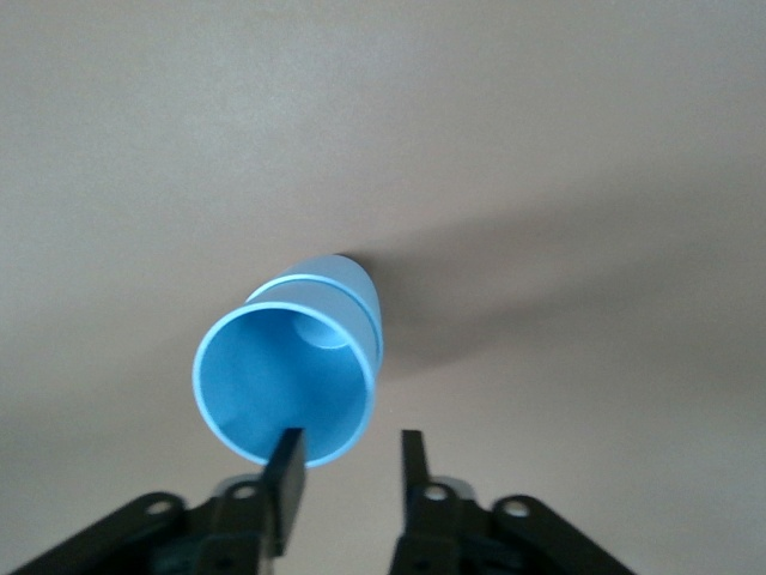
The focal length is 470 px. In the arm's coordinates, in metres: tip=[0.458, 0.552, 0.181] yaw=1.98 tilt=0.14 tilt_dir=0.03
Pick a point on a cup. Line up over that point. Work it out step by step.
Cup: at (291, 359)
Where the gripper would land: (363, 411)
Offset right in the picture ~ -0.055 m
Offset up in the picture ~ -0.016 m, ignoring height (the point only appears above the landing spot because of the viewpoint)
Picture right, in the arm's axes = (cos(yaw), sin(yaw)) = (cos(1.98), sin(1.98)) = (-0.398, 0.917)
Picture up, in the arm's axes = (-sin(yaw), cos(yaw)) = (-0.917, -0.398)
Move = offset right * picture right + offset up * picture up = -0.055 * (-0.398, 0.917) + (-0.016) * (-0.917, -0.398) = (0.037, -0.044) m
Goal = tip + move = (0.458, 0.552) + (0.037, -0.044) = (0.495, 0.508) m
Length of the move = sqrt(0.037**2 + (-0.044)**2) = 0.057 m
Lined up already (within 0.02 m)? 0.057 >= 0.02, so no
